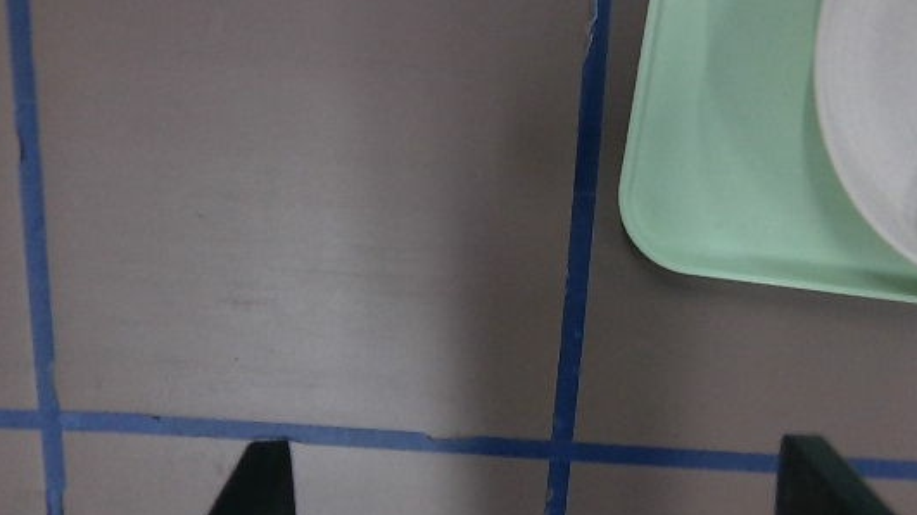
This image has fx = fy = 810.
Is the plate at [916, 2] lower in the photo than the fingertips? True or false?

False.

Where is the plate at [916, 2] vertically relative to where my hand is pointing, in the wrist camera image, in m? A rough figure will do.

Up: 0.11 m.

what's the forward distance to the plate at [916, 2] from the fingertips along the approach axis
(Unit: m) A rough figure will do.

0.20 m.

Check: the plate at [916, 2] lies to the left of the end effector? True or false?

False.

